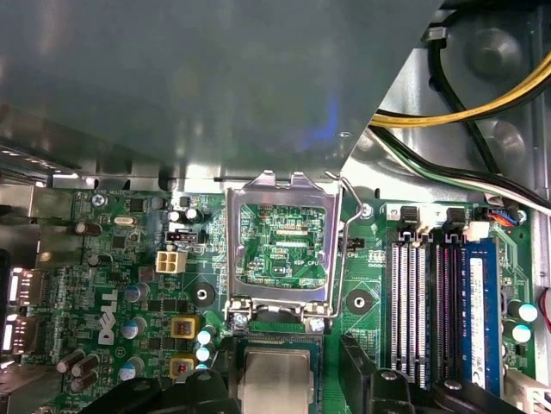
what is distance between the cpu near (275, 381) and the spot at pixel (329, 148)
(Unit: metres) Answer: 0.107
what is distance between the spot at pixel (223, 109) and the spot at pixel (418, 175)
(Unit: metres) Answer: 0.122
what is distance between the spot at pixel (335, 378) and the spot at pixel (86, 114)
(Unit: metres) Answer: 0.147
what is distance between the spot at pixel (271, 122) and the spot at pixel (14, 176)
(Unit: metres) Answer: 0.135
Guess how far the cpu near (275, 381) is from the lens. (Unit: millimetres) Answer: 153
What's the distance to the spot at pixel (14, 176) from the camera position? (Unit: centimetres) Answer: 15.6
